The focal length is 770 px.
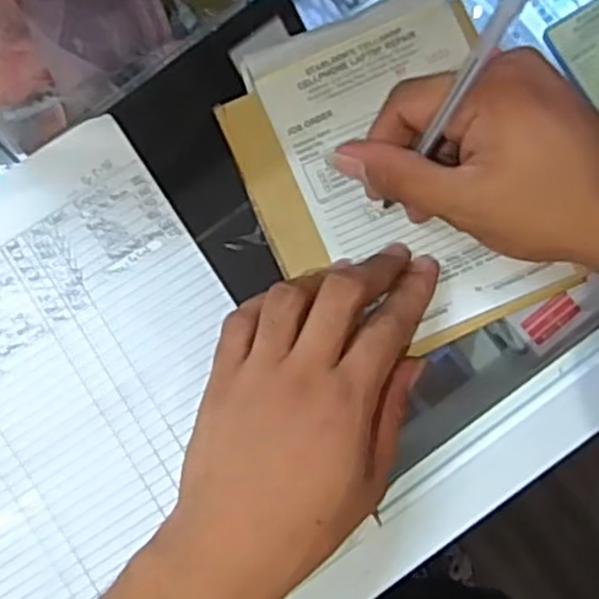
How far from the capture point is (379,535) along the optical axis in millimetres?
365

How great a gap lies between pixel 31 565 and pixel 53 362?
99mm

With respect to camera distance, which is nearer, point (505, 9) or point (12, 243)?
point (505, 9)

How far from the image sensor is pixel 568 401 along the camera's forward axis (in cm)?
37.2

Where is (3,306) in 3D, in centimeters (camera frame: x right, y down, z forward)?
(-15.0, 0.4, 39.0)

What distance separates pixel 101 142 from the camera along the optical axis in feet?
1.293

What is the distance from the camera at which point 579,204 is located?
32.5cm

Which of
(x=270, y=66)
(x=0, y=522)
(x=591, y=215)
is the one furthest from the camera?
(x=270, y=66)

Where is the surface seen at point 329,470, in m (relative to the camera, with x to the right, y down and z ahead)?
(0.012, 0.071, 0.316)

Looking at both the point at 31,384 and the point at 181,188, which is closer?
the point at 31,384

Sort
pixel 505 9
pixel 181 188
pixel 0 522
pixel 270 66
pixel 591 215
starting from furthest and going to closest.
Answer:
1. pixel 181 188
2. pixel 270 66
3. pixel 0 522
4. pixel 591 215
5. pixel 505 9

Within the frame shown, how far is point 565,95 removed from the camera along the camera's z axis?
0.334m

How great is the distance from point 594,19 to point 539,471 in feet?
1.478

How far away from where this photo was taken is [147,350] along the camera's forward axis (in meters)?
0.383

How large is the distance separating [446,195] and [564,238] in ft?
0.173

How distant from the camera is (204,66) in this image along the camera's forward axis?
19.36 inches

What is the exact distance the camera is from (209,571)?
0.306 m

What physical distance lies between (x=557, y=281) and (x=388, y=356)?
9.9cm

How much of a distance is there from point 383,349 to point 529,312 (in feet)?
0.953

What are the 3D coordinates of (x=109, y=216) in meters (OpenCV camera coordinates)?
(-0.097, -0.041, 0.398)

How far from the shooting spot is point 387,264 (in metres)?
0.365

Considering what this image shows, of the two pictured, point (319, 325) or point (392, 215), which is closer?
point (319, 325)

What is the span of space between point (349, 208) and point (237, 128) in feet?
0.230
